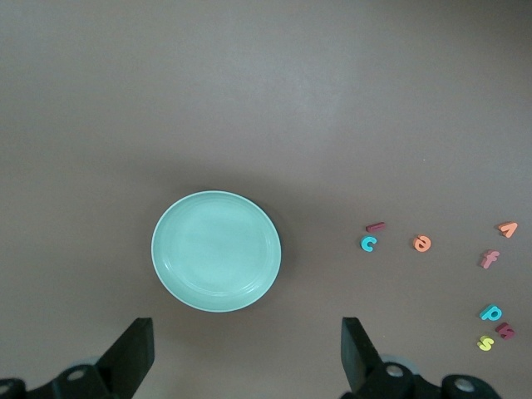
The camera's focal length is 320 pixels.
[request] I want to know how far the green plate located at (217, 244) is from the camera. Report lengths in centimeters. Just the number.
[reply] 50.8
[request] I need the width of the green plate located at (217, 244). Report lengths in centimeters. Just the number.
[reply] 19.7
